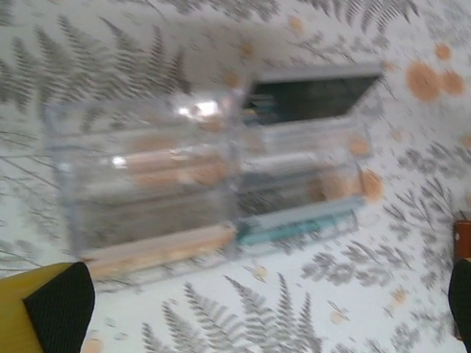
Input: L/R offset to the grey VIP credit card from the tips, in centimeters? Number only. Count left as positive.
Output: -2.9
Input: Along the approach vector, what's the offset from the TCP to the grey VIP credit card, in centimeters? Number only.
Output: 14.6
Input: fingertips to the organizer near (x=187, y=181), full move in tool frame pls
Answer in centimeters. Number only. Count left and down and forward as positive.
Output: +6.1, +8.4, +18.0
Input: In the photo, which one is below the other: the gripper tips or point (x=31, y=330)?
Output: point (x=31, y=330)
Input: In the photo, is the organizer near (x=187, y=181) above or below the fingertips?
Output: above
